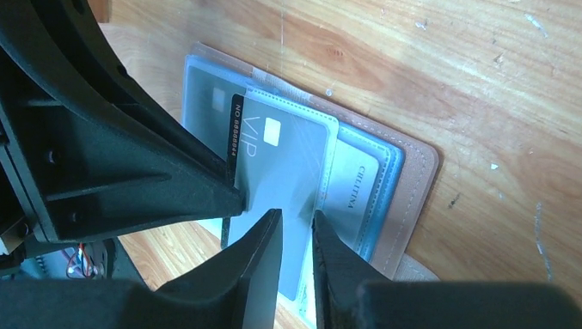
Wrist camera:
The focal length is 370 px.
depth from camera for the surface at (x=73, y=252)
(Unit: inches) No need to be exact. ~20 in.
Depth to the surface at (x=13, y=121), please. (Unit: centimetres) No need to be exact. ~14 cm.
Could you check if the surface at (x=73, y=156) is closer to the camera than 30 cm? Yes.
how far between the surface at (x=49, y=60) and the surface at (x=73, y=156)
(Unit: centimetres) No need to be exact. ~4 cm.
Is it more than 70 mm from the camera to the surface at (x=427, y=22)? Yes.
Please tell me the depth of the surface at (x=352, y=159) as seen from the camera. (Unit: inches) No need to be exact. ~5 in.
